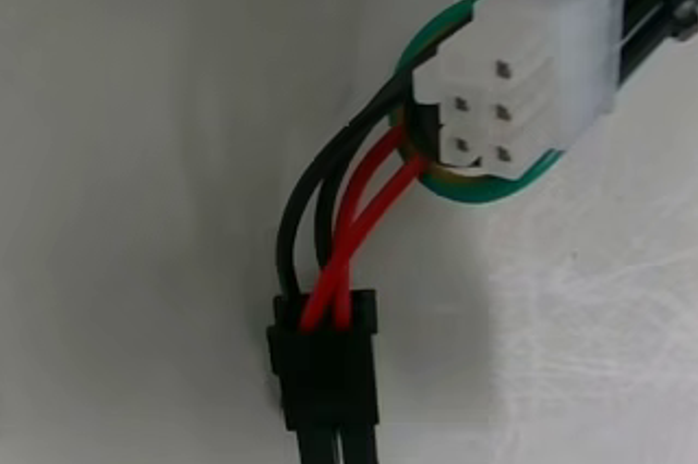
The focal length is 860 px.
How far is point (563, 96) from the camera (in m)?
0.079
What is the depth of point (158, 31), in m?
0.112
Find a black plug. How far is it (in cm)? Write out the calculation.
Position in the image: (330, 391)
Endpoints: (283, 394), (377, 392)
Size in the image = sqrt((377 - 283)^2 + (394 - 392)^2) = 94 px
Real size ≈ 1.2 cm
Distance from the camera = focal length * real size / size in the image = 860 * 1.2 / 94 = 11.0 cm
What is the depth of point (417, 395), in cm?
12.5
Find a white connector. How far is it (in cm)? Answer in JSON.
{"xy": [526, 70], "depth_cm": 7.5}
